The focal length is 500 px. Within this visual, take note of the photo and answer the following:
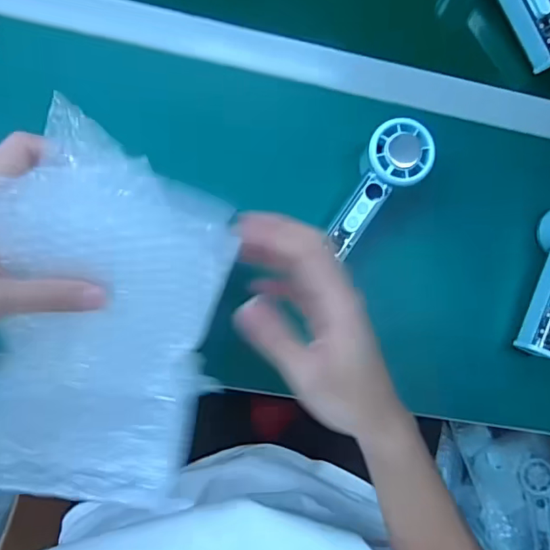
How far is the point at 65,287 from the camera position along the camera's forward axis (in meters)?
0.287

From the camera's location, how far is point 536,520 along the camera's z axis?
76.0 centimetres

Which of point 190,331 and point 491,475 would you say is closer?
point 190,331

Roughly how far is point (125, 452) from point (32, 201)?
7.03 inches

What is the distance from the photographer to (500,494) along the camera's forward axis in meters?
0.772

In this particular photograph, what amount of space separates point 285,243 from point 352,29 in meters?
0.627

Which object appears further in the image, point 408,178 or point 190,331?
point 408,178

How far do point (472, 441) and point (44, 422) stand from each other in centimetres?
70.9

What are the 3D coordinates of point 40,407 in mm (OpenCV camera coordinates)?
(-147, 85, 322)

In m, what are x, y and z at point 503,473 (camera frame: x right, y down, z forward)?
(0.377, 0.327, 0.780)

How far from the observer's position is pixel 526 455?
786 millimetres

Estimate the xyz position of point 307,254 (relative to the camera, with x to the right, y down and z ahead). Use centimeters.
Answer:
(2.1, -1.2, 30.0)

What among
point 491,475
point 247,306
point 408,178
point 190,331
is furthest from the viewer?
point 491,475

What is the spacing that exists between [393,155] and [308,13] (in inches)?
19.51

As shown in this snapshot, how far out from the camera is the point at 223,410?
58.5cm

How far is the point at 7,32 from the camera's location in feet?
1.579

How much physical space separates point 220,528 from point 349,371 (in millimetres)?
186

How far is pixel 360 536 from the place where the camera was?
34.6 cm

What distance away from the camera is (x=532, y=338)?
0.446 meters

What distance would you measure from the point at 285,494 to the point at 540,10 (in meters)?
0.526

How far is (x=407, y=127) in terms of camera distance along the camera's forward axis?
1.402 ft

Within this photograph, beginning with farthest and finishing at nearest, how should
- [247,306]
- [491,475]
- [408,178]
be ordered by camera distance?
[491,475]
[408,178]
[247,306]
